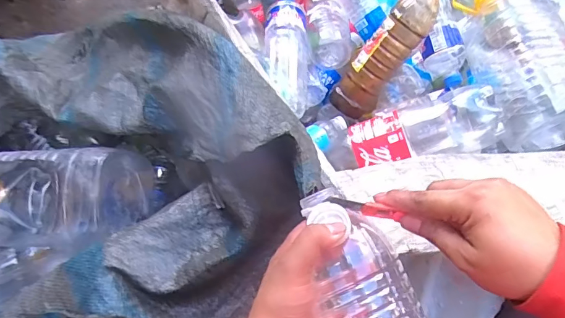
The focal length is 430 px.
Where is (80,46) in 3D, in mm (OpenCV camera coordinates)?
(-400, -224, 870)

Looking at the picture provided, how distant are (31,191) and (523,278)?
73.6 centimetres

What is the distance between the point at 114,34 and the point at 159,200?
285 millimetres

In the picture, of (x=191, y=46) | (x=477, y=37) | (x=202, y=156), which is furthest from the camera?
(x=477, y=37)

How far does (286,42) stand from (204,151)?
278mm

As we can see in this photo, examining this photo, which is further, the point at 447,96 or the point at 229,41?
the point at 447,96

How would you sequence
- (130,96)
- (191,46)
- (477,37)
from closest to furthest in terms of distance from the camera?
1. (191,46)
2. (130,96)
3. (477,37)

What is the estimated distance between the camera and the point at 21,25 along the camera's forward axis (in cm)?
143.7

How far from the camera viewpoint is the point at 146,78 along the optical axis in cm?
65.5

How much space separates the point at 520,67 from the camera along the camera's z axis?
2.245 feet

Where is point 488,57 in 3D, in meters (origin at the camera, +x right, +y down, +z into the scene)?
(0.348, -0.170, 0.709)

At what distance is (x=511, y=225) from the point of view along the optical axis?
26.8 cm

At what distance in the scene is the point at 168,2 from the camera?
2.274 ft

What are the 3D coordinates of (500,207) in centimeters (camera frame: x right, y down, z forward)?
(14.1, 3.1, 27.3)

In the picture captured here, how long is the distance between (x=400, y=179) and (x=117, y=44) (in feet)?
1.681

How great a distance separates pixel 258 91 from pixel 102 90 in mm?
293

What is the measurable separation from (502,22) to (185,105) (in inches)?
20.52

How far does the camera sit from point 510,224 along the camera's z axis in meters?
0.268

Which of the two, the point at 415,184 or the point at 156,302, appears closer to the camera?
the point at 156,302

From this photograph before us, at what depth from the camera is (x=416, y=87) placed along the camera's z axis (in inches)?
30.49

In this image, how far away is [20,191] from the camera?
2.377 feet

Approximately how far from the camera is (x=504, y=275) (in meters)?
0.265

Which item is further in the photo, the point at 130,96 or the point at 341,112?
the point at 341,112
